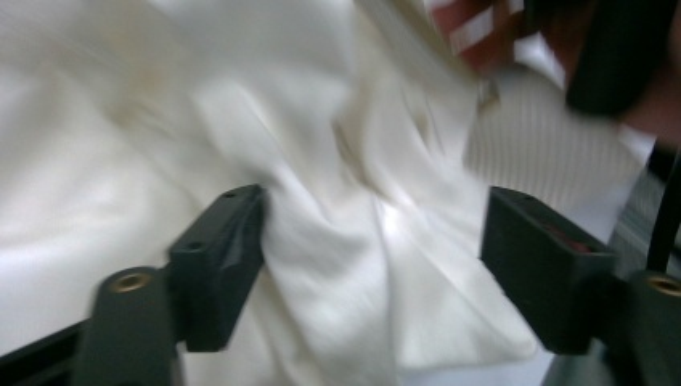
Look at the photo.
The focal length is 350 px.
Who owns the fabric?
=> The photo can't tell me who owns it.
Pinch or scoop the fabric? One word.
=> Pinch
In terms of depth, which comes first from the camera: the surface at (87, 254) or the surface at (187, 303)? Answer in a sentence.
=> The surface at (87, 254) and the surface at (187, 303) differ in depth, and the closer of them is the surface at (187, 303).
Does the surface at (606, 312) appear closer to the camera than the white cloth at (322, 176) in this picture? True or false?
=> true
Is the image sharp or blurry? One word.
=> Blurry
